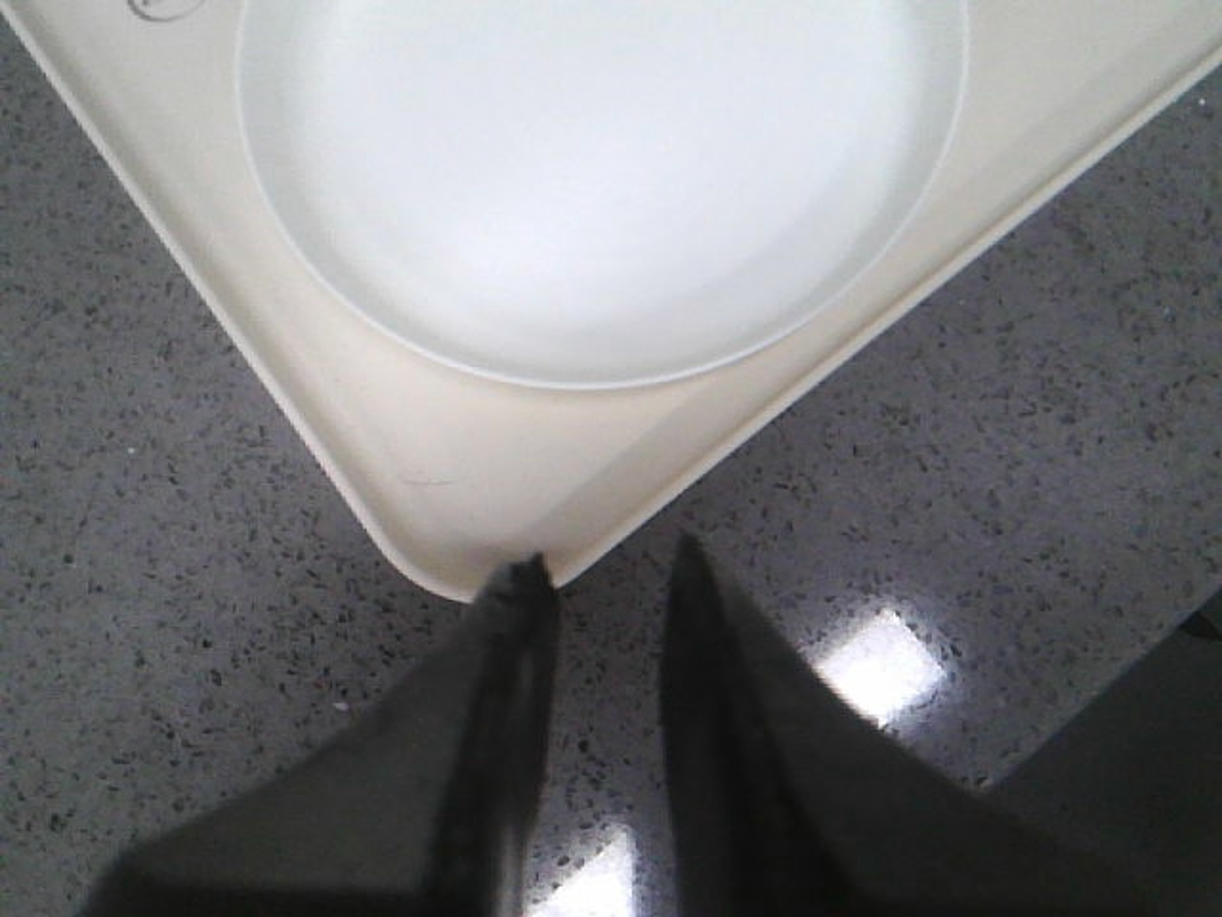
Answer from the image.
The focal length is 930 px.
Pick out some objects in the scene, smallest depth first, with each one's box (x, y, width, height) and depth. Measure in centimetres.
1. beige tray: [0, 0, 1222, 598]; 23.7 cm
2. white plate: [239, 0, 727, 388]; 25.1 cm

